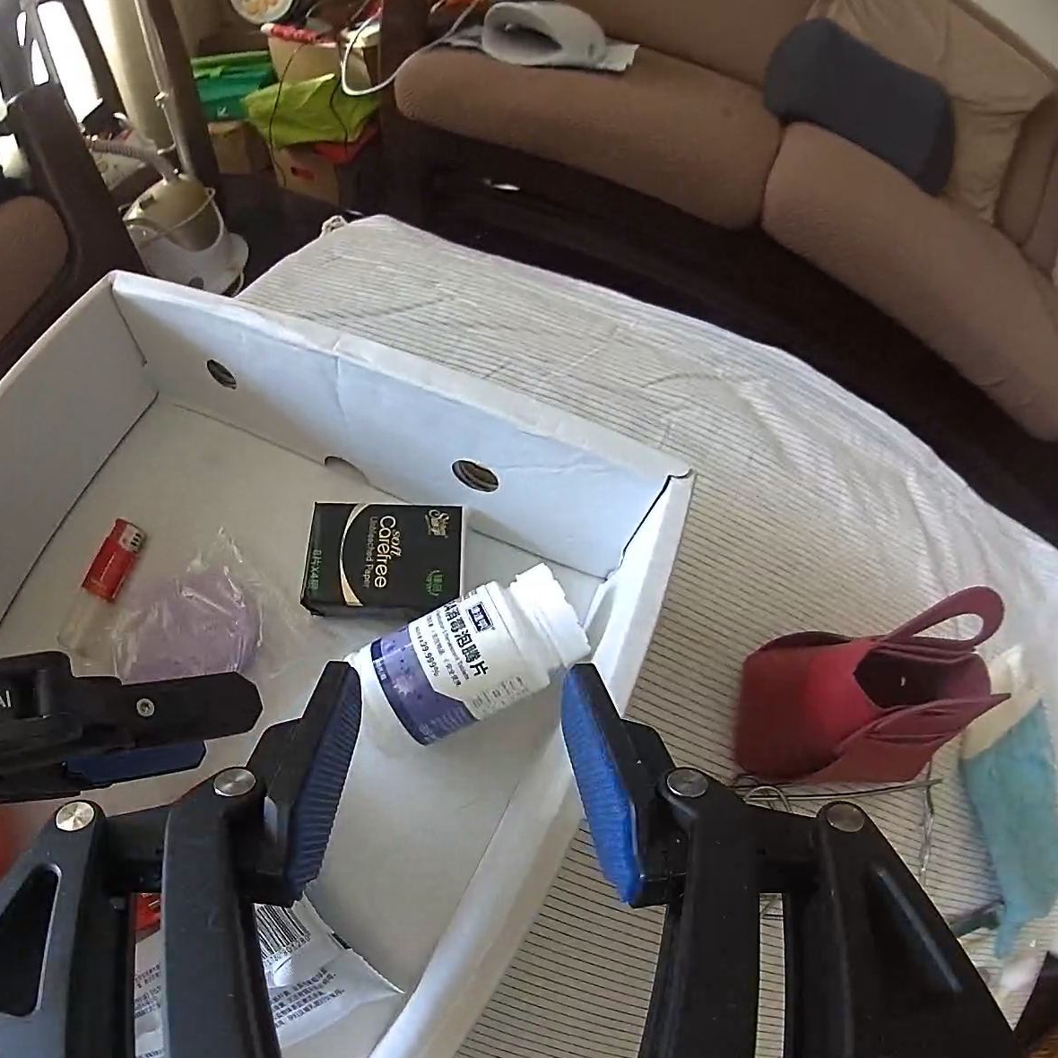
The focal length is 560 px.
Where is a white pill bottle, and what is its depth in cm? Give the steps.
Position in the image: (494, 647)
Edge pixels: (441, 607), (494, 712)
Apparent span = sqrt((494 - 441)^2 + (712 - 607)^2) = 118 px
Physical span ≈ 4.7 cm
Distance = focal length * physical span / apparent span = 560 * 4.7 / 118 = 22.3 cm
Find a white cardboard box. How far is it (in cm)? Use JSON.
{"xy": [110, 420], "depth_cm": 28.6}
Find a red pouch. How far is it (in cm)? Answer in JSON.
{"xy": [832, 708], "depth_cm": 17.6}
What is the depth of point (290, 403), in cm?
25.9
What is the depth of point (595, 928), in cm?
20.2
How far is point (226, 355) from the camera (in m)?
0.249
